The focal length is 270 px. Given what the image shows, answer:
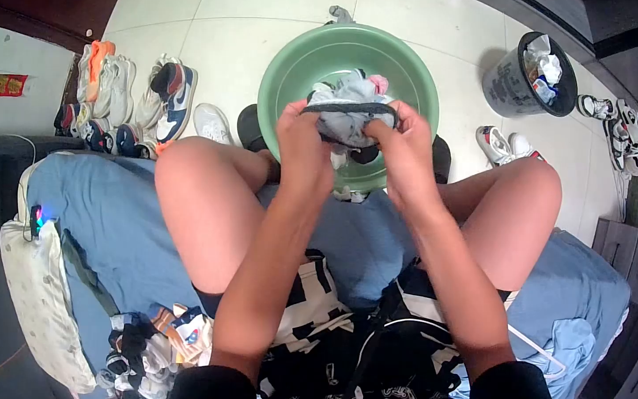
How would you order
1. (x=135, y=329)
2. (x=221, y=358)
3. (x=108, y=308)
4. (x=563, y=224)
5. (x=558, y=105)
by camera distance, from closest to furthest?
(x=221, y=358) < (x=135, y=329) < (x=108, y=308) < (x=558, y=105) < (x=563, y=224)

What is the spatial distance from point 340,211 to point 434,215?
31.3 cm

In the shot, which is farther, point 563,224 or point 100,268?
point 563,224

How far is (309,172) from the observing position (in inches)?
10.89

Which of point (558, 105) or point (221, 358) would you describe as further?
point (558, 105)

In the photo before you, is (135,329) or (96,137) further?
(96,137)

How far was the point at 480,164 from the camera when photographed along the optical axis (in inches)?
33.89

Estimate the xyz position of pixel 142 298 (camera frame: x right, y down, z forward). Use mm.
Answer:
(-408, 220, 496)

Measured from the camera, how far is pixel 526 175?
1.050ft

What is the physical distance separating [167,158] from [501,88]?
3.112 ft

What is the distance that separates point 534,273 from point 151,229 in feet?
2.681

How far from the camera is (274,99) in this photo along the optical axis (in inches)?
27.09

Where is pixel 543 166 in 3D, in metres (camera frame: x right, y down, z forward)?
(0.346, -0.056, 0.312)

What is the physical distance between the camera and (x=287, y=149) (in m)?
0.282

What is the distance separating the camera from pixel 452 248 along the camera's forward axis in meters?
0.272

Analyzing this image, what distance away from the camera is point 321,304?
15.62 inches

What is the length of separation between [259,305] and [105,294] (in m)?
0.537

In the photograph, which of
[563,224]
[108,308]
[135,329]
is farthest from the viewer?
[563,224]

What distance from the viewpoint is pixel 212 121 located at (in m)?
0.785

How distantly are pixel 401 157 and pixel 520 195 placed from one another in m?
0.212

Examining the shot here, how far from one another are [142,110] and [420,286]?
101.7cm

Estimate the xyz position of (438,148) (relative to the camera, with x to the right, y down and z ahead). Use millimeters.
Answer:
(386, -170, 810)

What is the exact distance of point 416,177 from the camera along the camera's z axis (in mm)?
272
